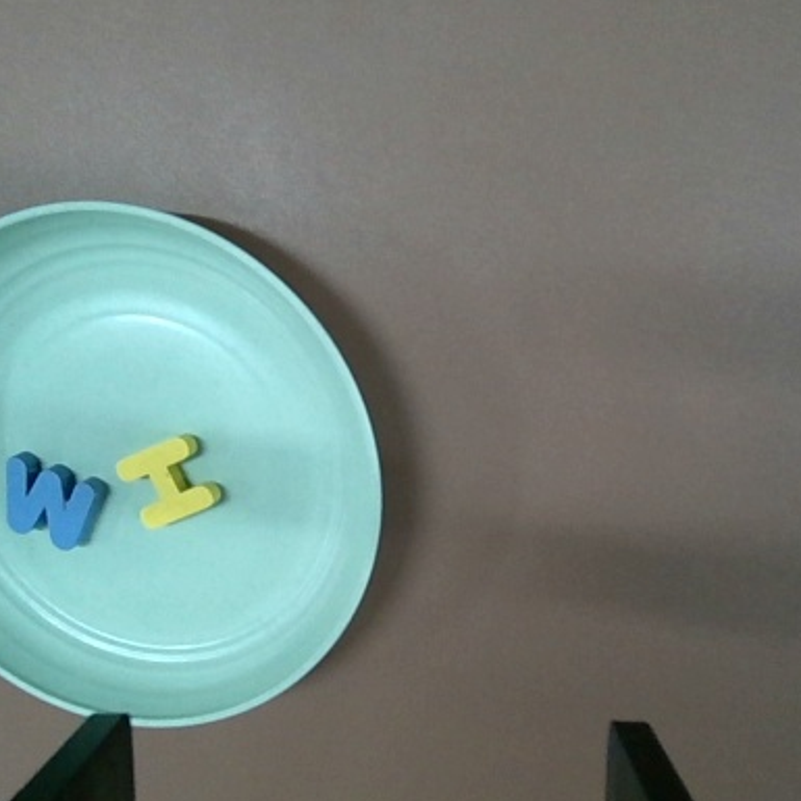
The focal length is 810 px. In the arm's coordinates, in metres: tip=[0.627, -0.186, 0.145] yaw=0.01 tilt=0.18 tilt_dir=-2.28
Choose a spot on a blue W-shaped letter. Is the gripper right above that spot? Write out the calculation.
Blue W-shaped letter: at (44, 498)
Spot straight below the gripper: (443, 530)
Gap right in the image ≈ -0.156 m
Gap up in the image ≈ 0.013 m
Image right, in the arm's axes = (cos(yaw), sin(yaw)) = (cos(0.01), sin(0.01)) = (1.000, 0.010)
Image up, in the arm's axes = (-sin(yaw), cos(yaw)) = (-0.010, 1.000)
Move = gap right · image right + gap up · image up = -0.156 · (1.000, 0.010) + 0.013 · (-0.010, 1.000) = (-0.156, 0.011) m
Target = tip + move = (0.627, -0.186) + (-0.156, 0.011) = (0.471, -0.175) m
Length of the move = √((-0.156)² + 0.011²) = 0.156 m
Lined up (within 0.02 m)? 0.156 ≥ 0.02, so no
